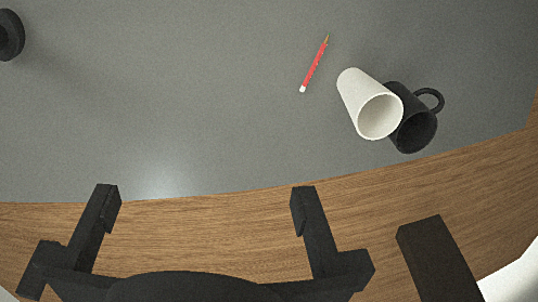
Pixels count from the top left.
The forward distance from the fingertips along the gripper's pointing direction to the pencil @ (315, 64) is 28.5 centimetres.
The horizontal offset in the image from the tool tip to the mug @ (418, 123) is 31.7 centimetres to the right.
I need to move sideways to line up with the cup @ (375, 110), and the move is 22.5 centimetres to the right.
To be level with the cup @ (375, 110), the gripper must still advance 23.3 centimetres.
